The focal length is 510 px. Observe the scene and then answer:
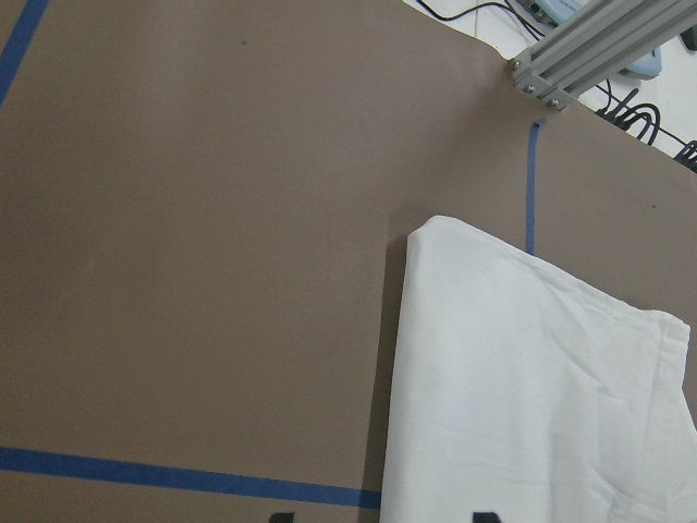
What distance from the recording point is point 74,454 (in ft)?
0.816

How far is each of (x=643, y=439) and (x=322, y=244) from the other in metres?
0.339

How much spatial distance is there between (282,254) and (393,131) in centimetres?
14.7

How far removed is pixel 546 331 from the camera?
1.396 ft

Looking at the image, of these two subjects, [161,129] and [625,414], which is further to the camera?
[625,414]

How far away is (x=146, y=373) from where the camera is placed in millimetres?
273

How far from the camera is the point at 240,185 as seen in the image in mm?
328

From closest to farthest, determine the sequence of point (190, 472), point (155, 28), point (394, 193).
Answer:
point (190, 472)
point (155, 28)
point (394, 193)

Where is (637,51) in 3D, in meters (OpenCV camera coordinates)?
(0.242, -0.179, 0.423)

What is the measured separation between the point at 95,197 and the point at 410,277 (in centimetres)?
21.1

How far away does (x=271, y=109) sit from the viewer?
1.165 ft

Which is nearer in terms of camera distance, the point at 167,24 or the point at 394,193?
the point at 167,24

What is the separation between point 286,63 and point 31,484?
303mm

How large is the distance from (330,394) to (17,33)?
28.0 centimetres

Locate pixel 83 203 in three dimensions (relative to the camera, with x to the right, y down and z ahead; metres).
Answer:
(-0.147, -0.034, 0.281)

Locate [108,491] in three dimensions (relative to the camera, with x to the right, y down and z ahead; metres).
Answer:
(-0.120, 0.113, 0.251)

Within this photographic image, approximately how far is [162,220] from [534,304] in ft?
0.988

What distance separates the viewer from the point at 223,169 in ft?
1.069

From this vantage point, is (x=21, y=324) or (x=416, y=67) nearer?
(x=21, y=324)

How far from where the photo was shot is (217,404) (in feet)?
0.939

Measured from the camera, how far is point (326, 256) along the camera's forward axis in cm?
34.5

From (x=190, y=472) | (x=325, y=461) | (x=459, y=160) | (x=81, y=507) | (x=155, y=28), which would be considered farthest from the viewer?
(x=459, y=160)

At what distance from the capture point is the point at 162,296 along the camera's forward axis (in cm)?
28.8
